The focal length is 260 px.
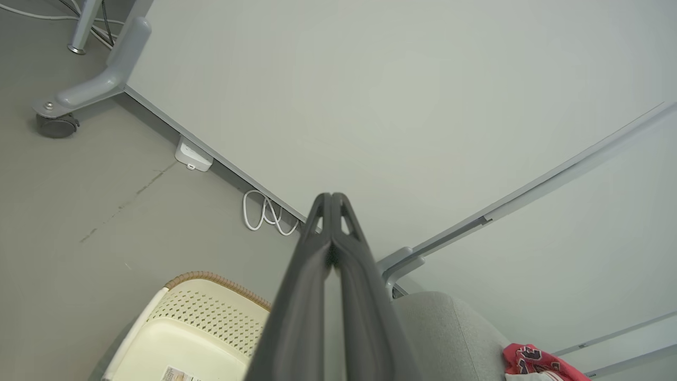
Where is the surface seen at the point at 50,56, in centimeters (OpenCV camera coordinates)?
(-70.0, -30.6, 59.0)

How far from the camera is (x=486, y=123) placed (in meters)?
0.638

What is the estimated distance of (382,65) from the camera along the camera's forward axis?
574 millimetres

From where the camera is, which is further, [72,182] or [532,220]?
[532,220]

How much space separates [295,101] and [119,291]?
1.680 feet

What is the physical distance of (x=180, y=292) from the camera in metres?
0.414

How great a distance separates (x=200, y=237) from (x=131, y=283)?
17.2cm

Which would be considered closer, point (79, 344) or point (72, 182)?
point (79, 344)

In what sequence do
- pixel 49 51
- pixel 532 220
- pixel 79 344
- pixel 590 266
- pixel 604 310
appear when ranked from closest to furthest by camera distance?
pixel 79 344 → pixel 49 51 → pixel 532 220 → pixel 590 266 → pixel 604 310

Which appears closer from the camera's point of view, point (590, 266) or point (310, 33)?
point (310, 33)

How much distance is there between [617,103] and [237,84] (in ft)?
3.011

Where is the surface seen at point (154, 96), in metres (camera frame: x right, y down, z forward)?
(-0.449, -0.210, 0.629)

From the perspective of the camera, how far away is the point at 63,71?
59.6 centimetres

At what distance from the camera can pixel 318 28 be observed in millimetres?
539

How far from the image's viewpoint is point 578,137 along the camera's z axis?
0.648 m

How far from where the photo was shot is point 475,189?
0.749 m

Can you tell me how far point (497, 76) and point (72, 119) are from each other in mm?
910

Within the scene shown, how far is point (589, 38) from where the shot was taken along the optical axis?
20.60 inches

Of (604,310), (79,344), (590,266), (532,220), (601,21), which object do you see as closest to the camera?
(79,344)

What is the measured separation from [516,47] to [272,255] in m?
0.789

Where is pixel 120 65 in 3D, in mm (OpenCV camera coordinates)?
(-495, -265, 576)

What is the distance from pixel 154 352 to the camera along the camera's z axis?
41.5 cm

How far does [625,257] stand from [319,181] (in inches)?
45.28
